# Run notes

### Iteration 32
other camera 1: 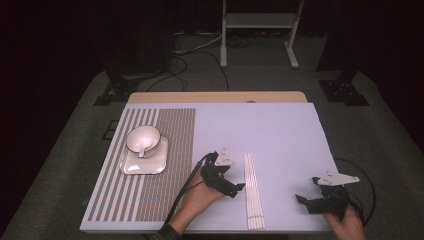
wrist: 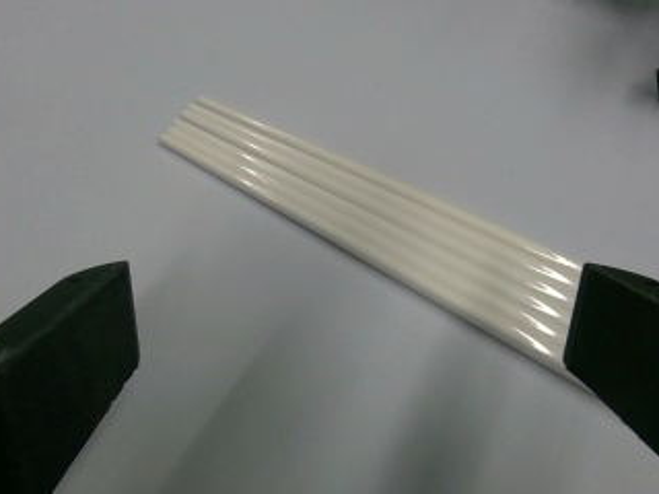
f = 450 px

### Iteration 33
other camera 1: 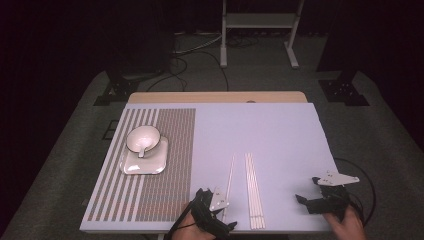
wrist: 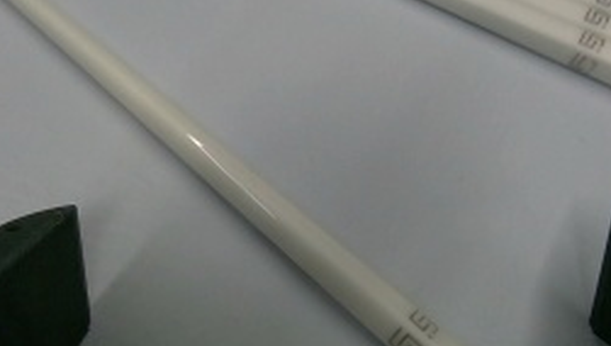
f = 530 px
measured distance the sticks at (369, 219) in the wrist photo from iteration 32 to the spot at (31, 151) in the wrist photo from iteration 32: 126 mm

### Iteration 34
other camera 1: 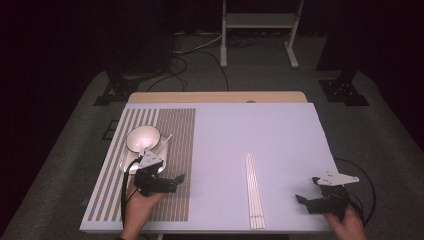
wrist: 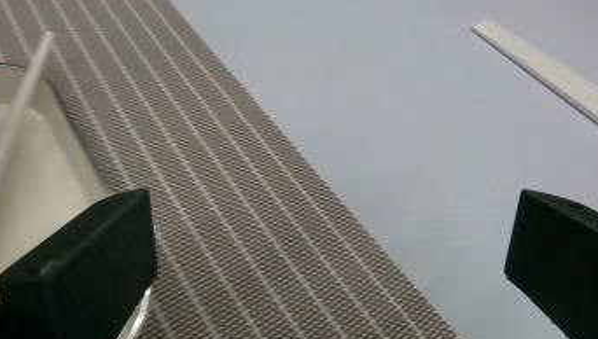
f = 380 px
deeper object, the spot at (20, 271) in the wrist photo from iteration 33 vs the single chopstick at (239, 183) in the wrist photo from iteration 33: The single chopstick at (239, 183) in the wrist photo from iteration 33
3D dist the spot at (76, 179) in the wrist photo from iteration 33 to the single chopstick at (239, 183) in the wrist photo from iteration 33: 34 mm
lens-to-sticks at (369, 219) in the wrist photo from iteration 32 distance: 155 mm
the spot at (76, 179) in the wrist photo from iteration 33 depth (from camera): 110 mm
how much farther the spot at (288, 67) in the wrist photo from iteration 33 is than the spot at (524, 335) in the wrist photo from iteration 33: 27 mm
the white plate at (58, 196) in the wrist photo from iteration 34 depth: 154 mm
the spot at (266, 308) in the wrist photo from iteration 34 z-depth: 141 mm
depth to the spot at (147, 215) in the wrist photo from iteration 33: 106 mm
